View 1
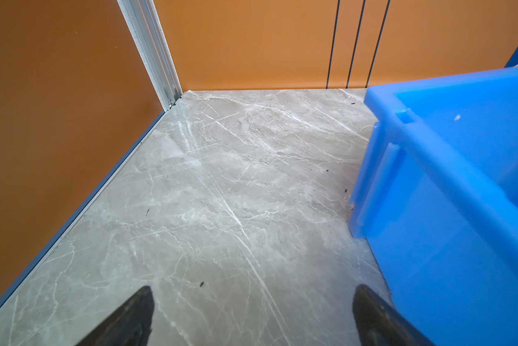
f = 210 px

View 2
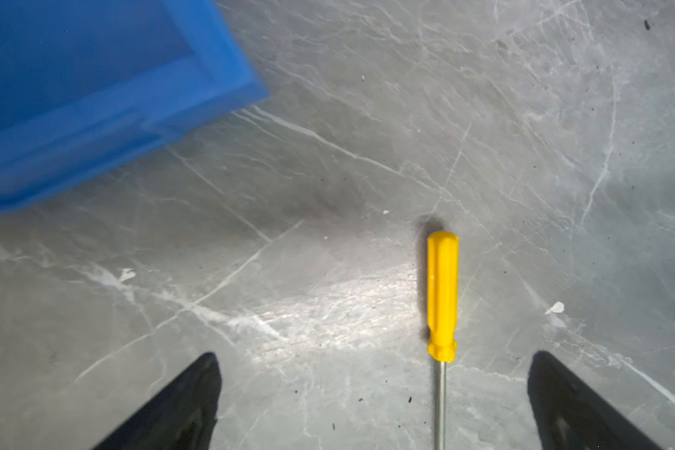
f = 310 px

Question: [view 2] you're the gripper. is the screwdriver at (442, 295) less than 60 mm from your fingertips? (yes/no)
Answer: no

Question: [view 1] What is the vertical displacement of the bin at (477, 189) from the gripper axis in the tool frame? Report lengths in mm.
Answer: 50 mm up relative to the gripper axis.

